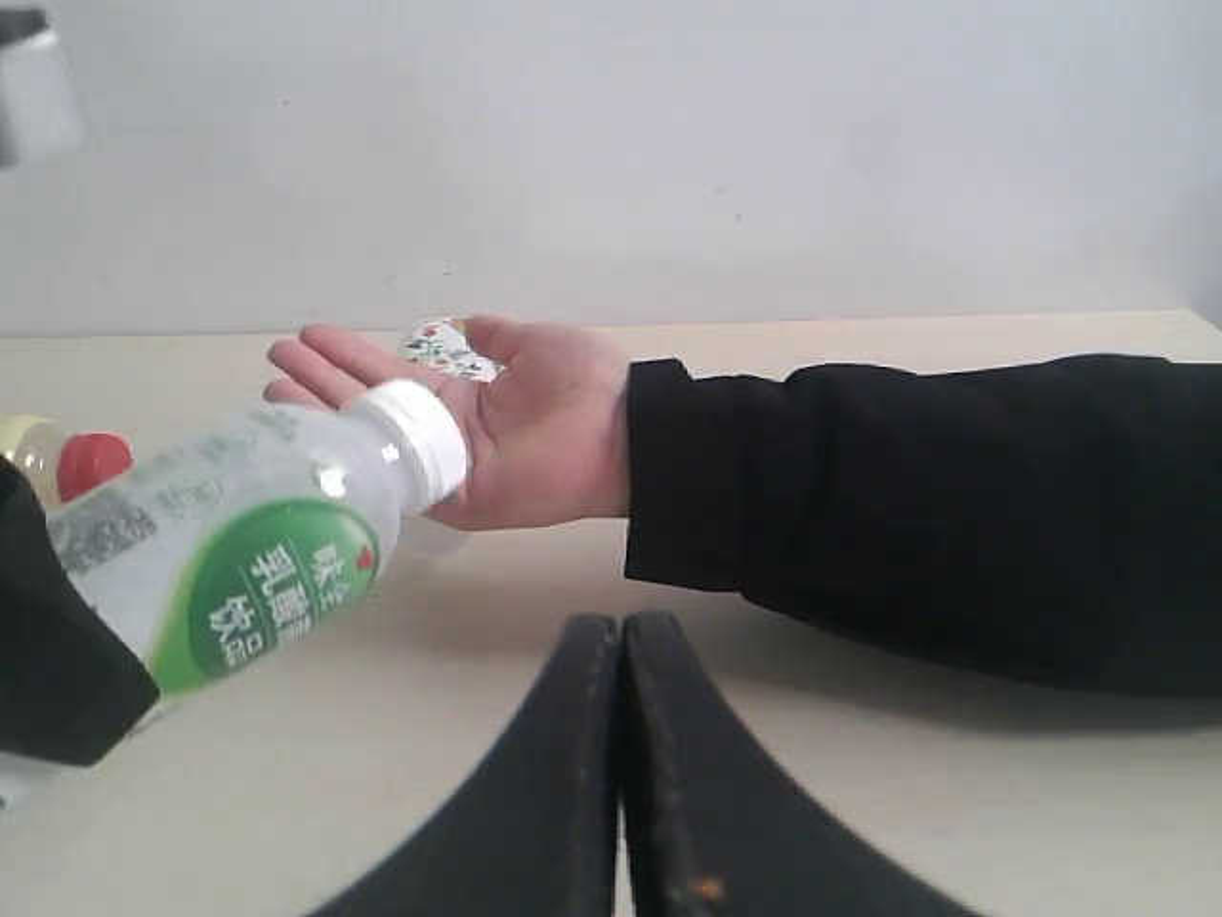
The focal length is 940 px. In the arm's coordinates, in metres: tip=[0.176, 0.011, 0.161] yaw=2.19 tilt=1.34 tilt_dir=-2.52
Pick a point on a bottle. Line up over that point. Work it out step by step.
Bottle: pixel (270, 545)
Going straight down, the gripper lands: below the image
Error right in the image: about -0.080 m
Error up in the image: about 0.086 m
Image right, in the arm's axes = (cos(yaw), sin(yaw)) = (cos(2.19), sin(2.19)) = (-0.580, 0.814)
Image up, in the arm's axes = (-sin(yaw), cos(yaw)) = (-0.814, -0.580)
Move = error right * image right + error up * image up = -0.080 * (-0.580, 0.814) + 0.086 * (-0.814, -0.580) = (-0.024, -0.115) m
New position = tip + move = (0.176, 0.011) + (-0.024, -0.115) = (0.152, -0.104) m
Length of the move = sqrt((-0.024)^2 + (-0.115)^2) = 0.117 m
Already lined up (within 0.02 m)? 0.117 >= 0.02, so no
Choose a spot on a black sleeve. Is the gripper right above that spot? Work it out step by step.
Black sleeve: pixel (917, 518)
Going straight down, the gripper lands: below the image
Error right in the image: about 0.103 m
Error up in the image: about 0.166 m
Image right, in the arm's axes = (cos(yaw), sin(yaw)) = (cos(2.19), sin(2.19)) = (-0.580, 0.814)
Image up, in the arm's axes = (-sin(yaw), cos(yaw)) = (-0.814, -0.580)
Move = error right * image right + error up * image up = 0.103 * (-0.580, 0.814) + 0.166 * (-0.814, -0.580) = (-0.195, -0.012) m
New position = tip + move = (0.176, 0.011) + (-0.195, -0.012) = (-0.019, -0.001) m
Length of the move = sqrt((-0.195)^2 + (-0.012)^2) = 0.195 m
Lined up (within 0.02 m)? 0.195 >= 0.02, so no
